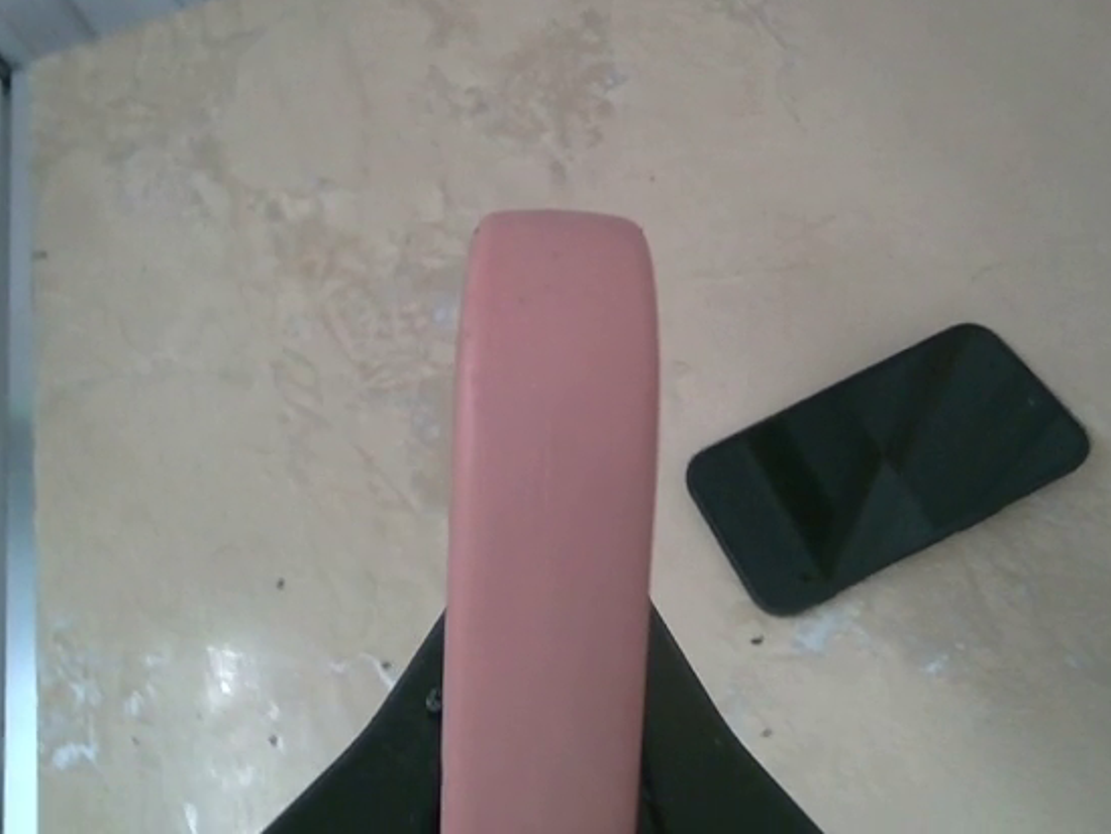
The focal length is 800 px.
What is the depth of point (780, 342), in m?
0.364
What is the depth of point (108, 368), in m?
0.410
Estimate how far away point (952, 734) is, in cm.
27.7
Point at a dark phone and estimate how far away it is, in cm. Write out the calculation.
Pixel: (946, 431)
Edges: (723, 545), (1042, 384)
Apparent size = √((1042 − 723)² + (545 − 384)²) = 357 px
Real size ≈ 15.0 cm
Depth = focal length × real size ÷ apparent size = 800 × 15.0 ÷ 357 = 33.6 cm
